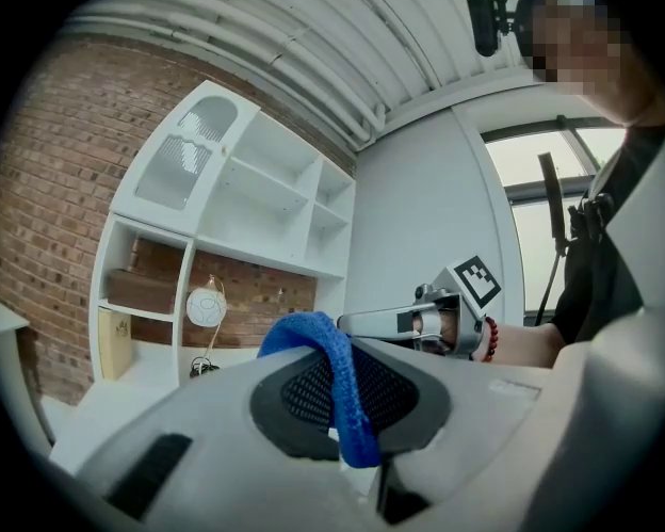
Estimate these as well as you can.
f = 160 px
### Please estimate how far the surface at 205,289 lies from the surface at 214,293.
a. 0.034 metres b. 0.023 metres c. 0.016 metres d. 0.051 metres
a

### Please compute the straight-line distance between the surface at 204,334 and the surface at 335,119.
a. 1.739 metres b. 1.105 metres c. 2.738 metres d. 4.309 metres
a

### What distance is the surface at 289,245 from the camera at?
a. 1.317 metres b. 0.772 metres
b

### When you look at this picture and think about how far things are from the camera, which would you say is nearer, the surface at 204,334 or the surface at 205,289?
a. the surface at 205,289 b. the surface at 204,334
a

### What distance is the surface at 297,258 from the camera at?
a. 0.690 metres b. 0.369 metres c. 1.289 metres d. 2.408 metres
a

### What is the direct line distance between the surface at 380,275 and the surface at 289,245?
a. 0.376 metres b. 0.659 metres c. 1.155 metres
b

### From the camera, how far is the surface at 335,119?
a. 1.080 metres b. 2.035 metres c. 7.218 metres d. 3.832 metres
a

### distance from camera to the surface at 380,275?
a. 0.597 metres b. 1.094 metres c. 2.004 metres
b

